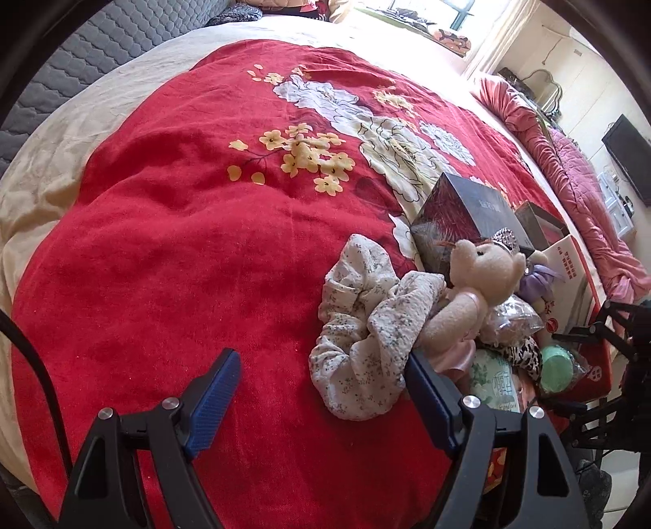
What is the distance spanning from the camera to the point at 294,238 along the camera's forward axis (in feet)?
0.518

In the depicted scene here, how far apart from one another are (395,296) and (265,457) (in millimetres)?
108

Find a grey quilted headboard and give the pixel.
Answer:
(101, 53)

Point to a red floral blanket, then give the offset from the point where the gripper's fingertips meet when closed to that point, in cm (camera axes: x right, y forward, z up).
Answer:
[183, 252], offset (-8.0, -0.4, 5.3)

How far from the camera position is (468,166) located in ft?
1.007

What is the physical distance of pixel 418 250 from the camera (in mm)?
210

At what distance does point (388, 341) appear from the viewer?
0.358 feet

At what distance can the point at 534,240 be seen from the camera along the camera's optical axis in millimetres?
262

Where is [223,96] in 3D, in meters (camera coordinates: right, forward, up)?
(-0.116, 0.213, 0.220)

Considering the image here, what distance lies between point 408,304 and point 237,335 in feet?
0.294

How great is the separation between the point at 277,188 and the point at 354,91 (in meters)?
0.289

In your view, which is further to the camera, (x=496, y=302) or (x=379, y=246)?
(x=379, y=246)

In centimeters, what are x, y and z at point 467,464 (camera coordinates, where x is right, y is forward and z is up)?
(3.8, 4.5, -4.7)

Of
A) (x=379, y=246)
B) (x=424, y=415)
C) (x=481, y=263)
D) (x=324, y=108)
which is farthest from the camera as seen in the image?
(x=324, y=108)

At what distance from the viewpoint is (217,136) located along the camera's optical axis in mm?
175

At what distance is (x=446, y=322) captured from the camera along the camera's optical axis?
0.110 meters

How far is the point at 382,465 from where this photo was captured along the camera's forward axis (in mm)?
116

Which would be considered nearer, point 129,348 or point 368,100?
point 129,348

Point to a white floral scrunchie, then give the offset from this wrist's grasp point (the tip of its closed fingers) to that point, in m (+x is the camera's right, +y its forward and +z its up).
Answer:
(361,326), offset (0.021, 0.001, 0.013)

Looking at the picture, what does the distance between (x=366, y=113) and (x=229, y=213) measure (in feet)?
0.906
